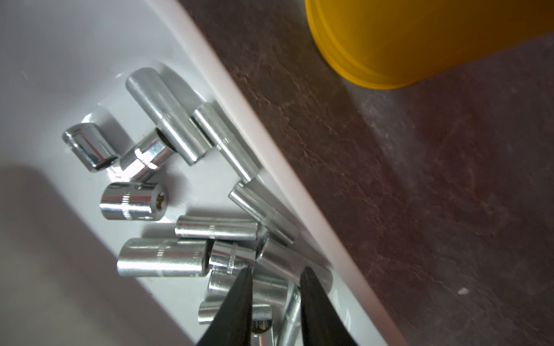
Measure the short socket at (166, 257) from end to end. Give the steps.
Real size ≈ 5.1 cm
Opposite edges: (118, 257), (206, 258)
Apparent size = √((206 − 118)² + (258 − 257)²) = 88 px
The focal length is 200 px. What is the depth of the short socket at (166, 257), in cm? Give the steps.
Distance from the camera = focal length × real size ÷ apparent size = 200 × 5.1 ÷ 88 = 11.6 cm
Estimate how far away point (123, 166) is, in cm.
10.5
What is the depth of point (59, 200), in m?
0.117
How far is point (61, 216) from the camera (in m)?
0.118
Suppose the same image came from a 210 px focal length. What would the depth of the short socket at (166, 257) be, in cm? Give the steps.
Distance from the camera = focal length × real size ÷ apparent size = 210 × 5.1 ÷ 88 = 12.2 cm
